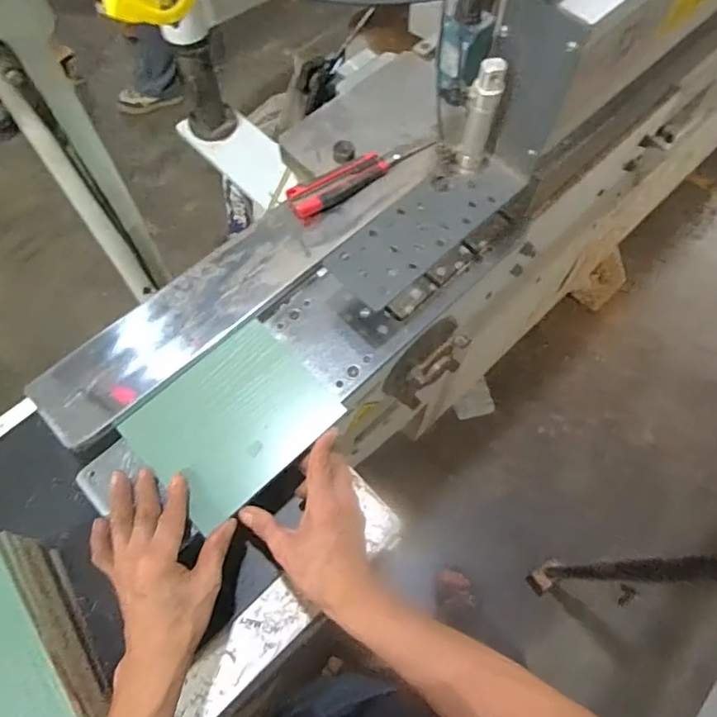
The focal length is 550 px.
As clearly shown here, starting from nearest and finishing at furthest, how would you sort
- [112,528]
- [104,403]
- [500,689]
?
1. [500,689]
2. [112,528]
3. [104,403]

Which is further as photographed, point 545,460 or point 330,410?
point 545,460

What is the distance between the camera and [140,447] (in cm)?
54.0

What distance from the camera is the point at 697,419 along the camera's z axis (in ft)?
5.197

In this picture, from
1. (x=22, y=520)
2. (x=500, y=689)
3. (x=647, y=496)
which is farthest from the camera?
(x=647, y=496)

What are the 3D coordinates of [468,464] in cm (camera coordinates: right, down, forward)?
(29.6, 28.5, 148.7)

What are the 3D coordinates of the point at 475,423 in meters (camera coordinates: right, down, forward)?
(0.320, 0.177, 1.513)

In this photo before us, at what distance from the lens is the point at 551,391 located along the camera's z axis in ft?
5.293

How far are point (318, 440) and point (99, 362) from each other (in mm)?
237

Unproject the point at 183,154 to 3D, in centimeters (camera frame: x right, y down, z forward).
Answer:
(-56.2, -65.5, 177.9)

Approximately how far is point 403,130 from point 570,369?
46.03 inches

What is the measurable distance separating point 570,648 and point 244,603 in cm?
113.3

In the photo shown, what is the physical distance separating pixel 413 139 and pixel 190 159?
4.321 feet

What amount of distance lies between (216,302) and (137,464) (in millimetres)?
183

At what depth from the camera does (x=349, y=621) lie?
460 millimetres

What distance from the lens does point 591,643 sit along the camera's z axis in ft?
4.463

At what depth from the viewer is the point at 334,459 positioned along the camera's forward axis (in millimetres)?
540

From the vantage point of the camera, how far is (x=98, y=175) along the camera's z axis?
1.895 feet

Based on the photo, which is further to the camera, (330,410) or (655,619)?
(655,619)

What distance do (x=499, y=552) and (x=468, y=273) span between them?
103.4 centimetres

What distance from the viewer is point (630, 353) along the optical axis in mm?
1686

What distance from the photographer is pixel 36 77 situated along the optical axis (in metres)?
0.471

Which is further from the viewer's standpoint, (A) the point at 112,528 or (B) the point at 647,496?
(B) the point at 647,496
